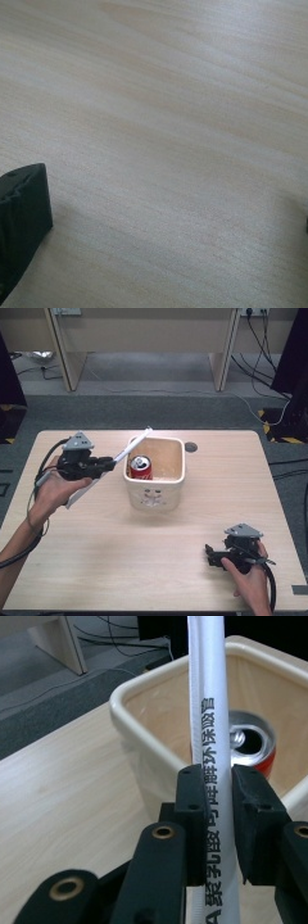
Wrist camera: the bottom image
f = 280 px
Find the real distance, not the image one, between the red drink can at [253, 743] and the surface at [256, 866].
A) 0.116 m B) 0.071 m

A)

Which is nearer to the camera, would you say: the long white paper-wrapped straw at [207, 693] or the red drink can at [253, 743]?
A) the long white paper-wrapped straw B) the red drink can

A)

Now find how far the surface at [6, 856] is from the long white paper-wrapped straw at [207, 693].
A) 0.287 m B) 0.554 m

A)

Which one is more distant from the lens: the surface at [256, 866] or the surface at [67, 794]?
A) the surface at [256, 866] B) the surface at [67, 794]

B)

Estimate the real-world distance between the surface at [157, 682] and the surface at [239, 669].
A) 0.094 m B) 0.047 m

A)

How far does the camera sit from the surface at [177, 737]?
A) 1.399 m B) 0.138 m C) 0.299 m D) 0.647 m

C)

